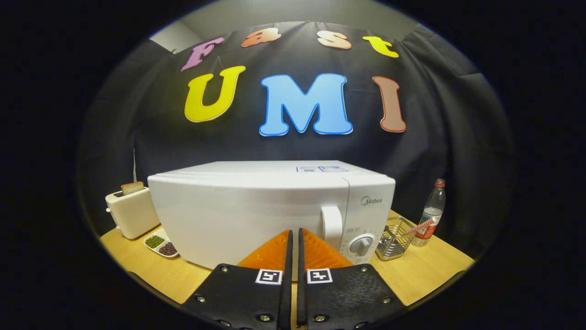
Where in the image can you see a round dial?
[361,244]

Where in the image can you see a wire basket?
(394,238)

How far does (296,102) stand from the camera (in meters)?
0.491

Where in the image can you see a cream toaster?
[130,211]

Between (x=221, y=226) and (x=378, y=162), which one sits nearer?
(x=221, y=226)

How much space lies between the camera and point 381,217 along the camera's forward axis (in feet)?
0.567

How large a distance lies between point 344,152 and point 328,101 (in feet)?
0.740

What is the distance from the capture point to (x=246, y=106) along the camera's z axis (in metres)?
0.498

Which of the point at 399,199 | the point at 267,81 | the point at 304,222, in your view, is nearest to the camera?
the point at 304,222

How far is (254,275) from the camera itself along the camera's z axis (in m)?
0.061

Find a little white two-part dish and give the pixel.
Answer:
(161, 244)

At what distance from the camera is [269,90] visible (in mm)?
488

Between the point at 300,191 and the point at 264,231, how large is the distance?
72 millimetres

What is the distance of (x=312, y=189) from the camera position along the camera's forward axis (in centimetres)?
15.8

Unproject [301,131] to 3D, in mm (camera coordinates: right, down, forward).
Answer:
(15, -158, 505)

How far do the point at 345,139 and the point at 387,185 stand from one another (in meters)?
0.381

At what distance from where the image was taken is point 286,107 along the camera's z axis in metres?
0.494

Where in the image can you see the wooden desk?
(425, 275)

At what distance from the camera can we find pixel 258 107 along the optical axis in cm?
49.9

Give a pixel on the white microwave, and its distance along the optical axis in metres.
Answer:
(256, 210), 0.159 metres

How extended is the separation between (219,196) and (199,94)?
2.117 ft

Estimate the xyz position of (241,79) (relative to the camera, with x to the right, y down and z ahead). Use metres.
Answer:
(-0.235, -0.440, 0.486)
